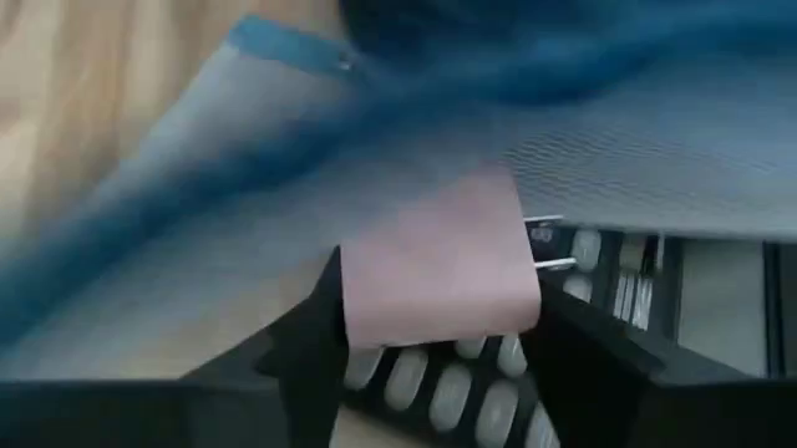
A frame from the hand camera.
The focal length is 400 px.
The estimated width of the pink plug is 4.6 centimetres.
